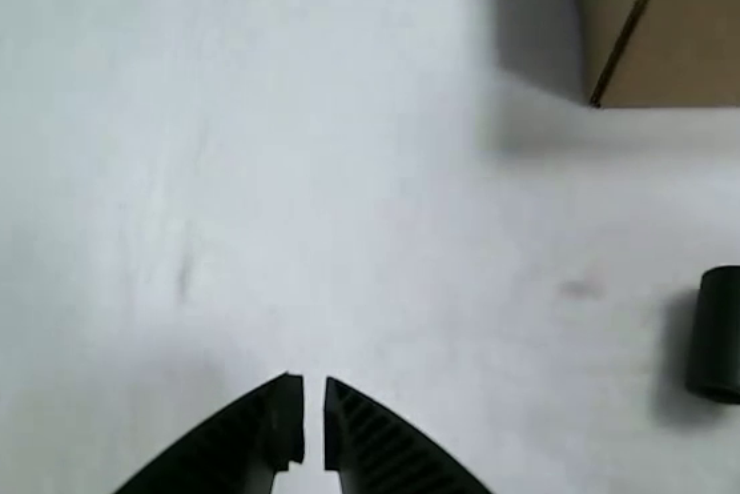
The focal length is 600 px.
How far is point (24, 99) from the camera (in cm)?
23.0
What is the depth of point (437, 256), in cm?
18.8
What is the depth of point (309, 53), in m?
0.224
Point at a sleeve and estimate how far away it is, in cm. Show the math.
Pixel: (720, 334)
Edges: (720, 266), (720, 402)
Size in pixels = 402 - 266 = 136 px
True size: about 3.6 cm
Depth = focal length * true size / size in pixels = 600 * 3.6 / 136 = 15.9 cm
